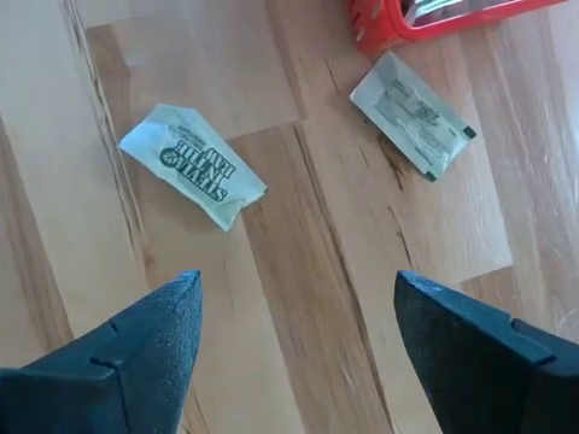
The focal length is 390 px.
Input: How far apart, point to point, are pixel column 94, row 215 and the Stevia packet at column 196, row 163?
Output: 5.0 cm
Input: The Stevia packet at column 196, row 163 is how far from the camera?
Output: 17.0 cm
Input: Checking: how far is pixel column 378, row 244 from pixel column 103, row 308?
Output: 13.2 cm
